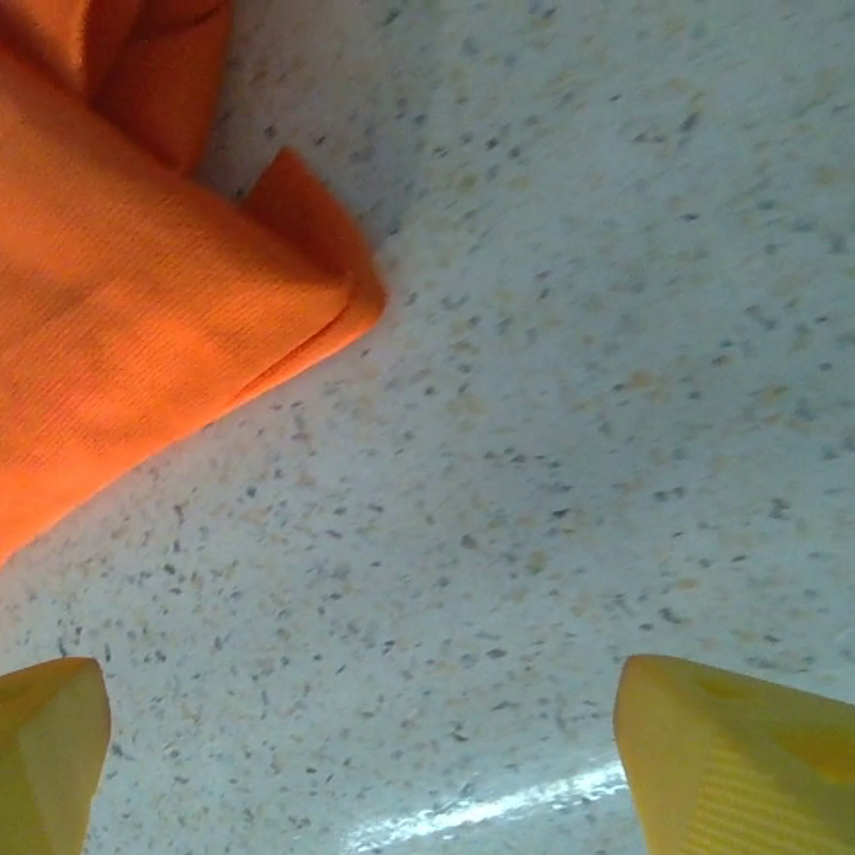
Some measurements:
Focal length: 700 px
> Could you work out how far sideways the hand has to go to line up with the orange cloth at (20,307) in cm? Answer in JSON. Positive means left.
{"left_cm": 6.2}
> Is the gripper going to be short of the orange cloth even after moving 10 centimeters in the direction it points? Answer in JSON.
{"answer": false}
